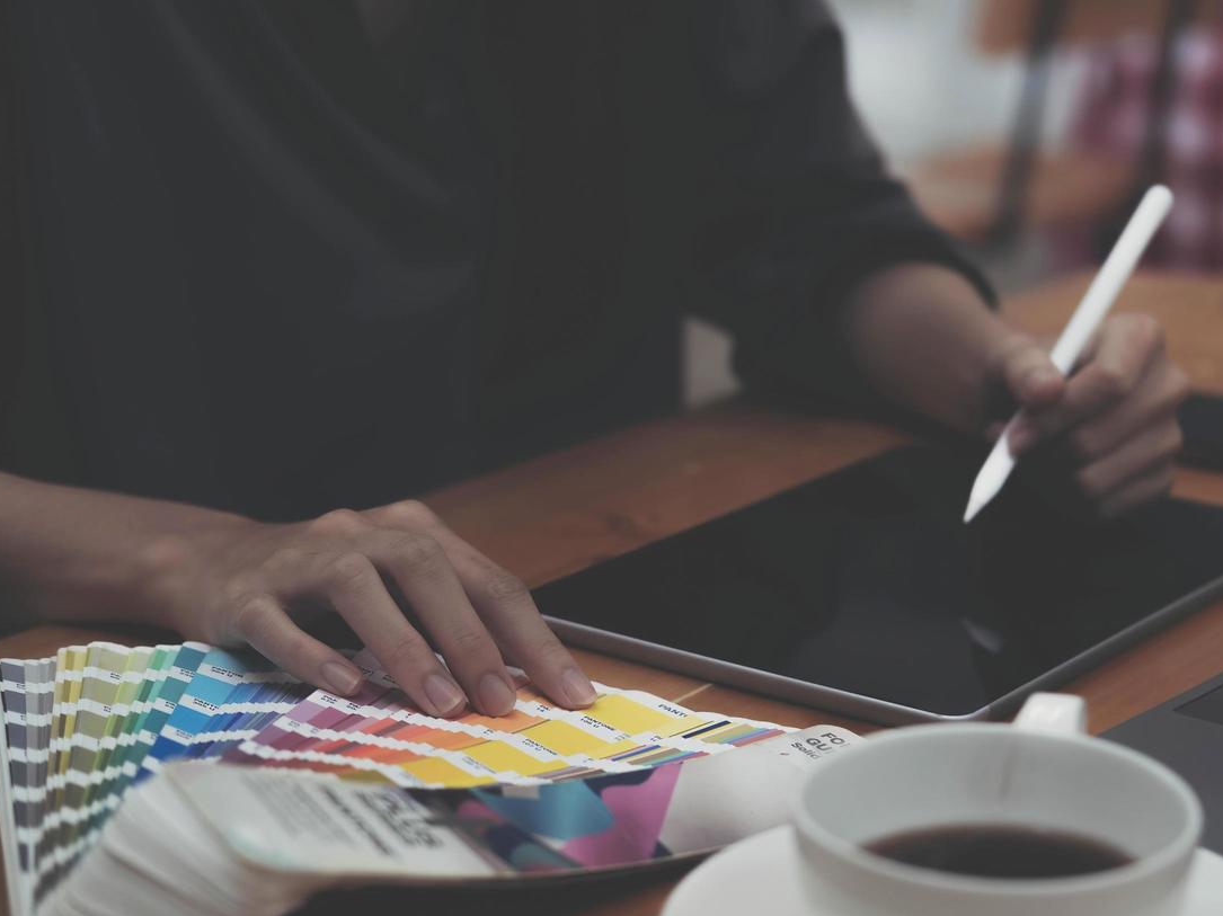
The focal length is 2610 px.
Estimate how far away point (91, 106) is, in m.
1.099
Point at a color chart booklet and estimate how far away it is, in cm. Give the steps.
Position in the image: (317, 807)
Edge pixels: (6, 837), (851, 740)
Span in pixels = √((851 - 6)² + (837 - 740)²) = 851 px
True span ≈ 23.1 cm
Distance from the camera = focal length × true span / span in pixels = 2610 × 23.1 / 851 = 70.8 cm
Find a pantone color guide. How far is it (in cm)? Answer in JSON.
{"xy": [302, 731], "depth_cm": 75.5}
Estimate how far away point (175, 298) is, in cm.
115.1
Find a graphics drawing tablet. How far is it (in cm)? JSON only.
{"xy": [912, 590], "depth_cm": 90.9}
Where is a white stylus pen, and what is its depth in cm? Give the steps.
Position in the image: (1079, 329)
Edge pixels: (964, 522), (1168, 188)
Span in pixels = √((1168 - 964)² + (522 - 188)²) = 391 px
True span ≈ 14.9 cm
Distance from the camera = focal length × true span / span in pixels = 2610 × 14.9 / 391 = 99.5 cm
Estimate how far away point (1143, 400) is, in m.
1.029
